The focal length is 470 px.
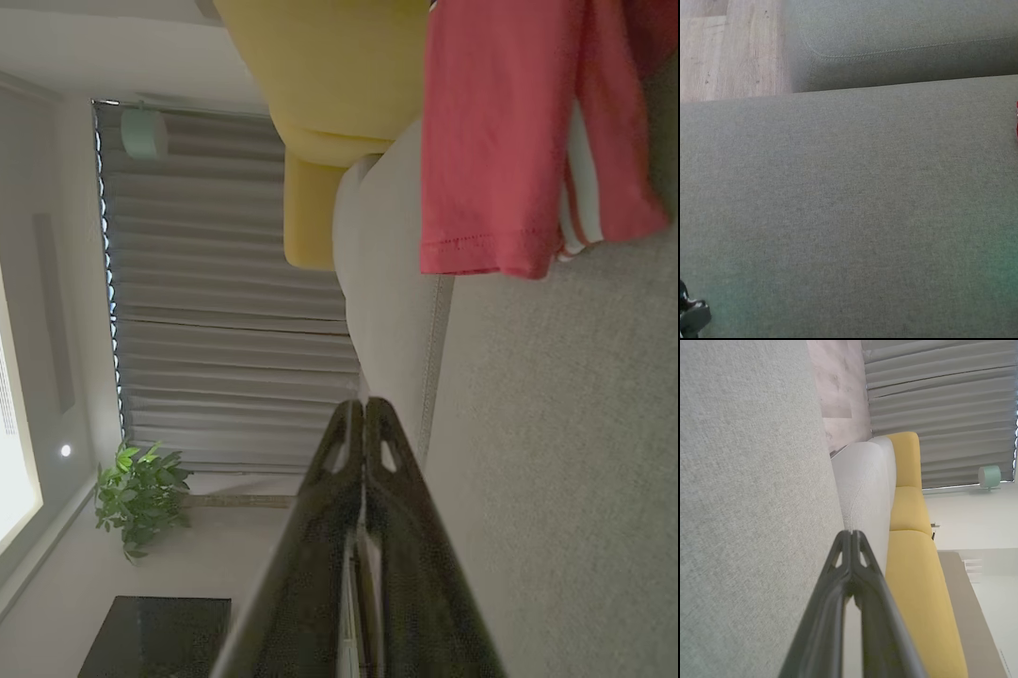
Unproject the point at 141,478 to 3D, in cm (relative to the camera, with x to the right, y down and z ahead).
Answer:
(-143.8, 101.6, 336.1)

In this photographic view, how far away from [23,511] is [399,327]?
3483 millimetres

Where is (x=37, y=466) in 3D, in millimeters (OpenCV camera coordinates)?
(-2226, 946, 3418)

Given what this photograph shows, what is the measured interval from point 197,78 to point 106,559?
306.8cm

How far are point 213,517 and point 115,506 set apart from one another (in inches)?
28.89

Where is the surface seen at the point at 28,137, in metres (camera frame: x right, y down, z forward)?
(-2.007, -1.299, 3.133)

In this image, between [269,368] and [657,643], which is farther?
[269,368]

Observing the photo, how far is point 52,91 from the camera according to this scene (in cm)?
321.8

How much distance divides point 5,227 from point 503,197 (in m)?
3.59

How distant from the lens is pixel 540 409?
209 millimetres

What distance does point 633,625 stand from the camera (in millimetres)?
139

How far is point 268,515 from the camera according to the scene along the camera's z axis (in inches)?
143.95

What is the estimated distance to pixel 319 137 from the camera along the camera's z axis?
1.60 metres

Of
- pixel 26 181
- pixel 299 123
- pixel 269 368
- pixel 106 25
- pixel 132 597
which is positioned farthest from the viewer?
pixel 269 368

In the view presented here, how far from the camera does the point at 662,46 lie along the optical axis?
0.491ft

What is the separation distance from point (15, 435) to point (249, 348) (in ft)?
5.70

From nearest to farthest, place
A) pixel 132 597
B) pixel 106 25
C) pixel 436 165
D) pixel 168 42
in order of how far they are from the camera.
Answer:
pixel 436 165 → pixel 106 25 → pixel 168 42 → pixel 132 597

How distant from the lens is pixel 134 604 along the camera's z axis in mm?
2702

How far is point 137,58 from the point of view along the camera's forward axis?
83.55 inches

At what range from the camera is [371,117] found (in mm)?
1118

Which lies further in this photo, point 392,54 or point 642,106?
point 392,54

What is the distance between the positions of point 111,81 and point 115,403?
2.46 meters
